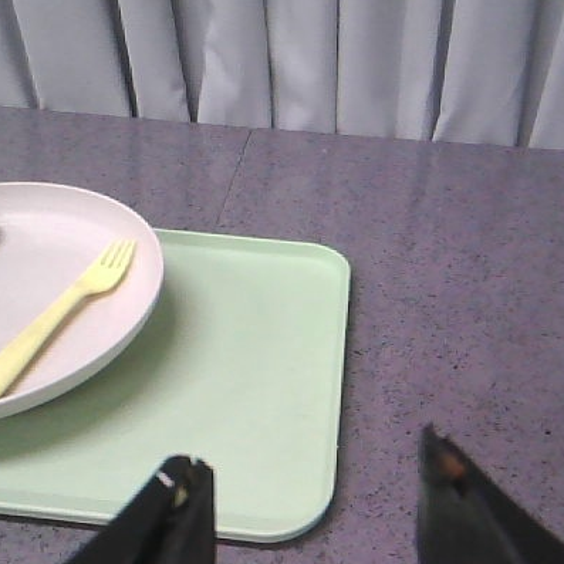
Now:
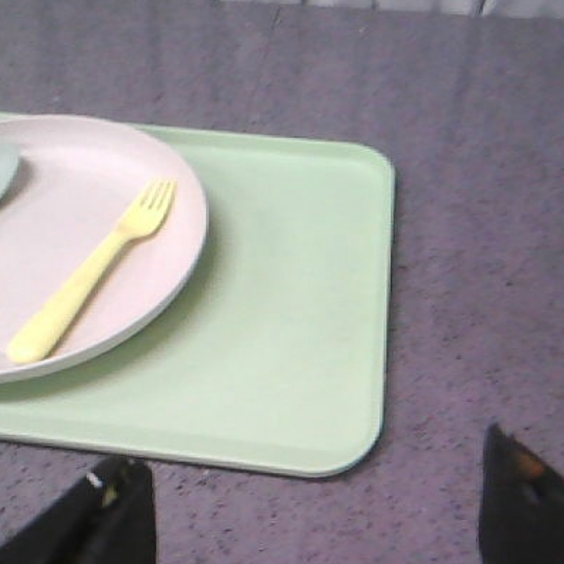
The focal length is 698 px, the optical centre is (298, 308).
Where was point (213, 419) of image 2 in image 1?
hidden
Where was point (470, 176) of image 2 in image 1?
[420, 274]
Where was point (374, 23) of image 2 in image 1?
[336, 145]
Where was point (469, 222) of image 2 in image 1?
[419, 313]
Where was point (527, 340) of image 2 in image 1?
[473, 417]
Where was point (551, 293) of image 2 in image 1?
[495, 376]
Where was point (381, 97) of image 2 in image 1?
[339, 206]
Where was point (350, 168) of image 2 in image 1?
[309, 264]
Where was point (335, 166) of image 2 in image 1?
[296, 263]
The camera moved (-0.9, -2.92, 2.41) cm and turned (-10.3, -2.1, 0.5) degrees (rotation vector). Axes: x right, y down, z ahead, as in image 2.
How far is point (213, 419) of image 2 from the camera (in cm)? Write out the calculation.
Match in image 1: hidden, so can't triangulate
Depth by eye ≈ 35.6 cm
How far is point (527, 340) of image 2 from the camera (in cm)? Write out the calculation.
Match in image 1: (473, 417)
Lens distortion: small
Without the rotation = (473, 417) rotated by (10.3, 2.1, -0.5) degrees = (499, 289)
Shift in y = 289 − 340 = -51 px
Pixels from centre = 289 − 308 = -19 px
Depth = (focal length × move down − pixels from centre × move ahead) ÷ shift = (698 × (-2.92) − (-19) × 2.41) ÷ (-51) = (-2038.16 − (-45.79)) ÷ (-51) = -1992.37 ÷ (-51) = 39.1 cm
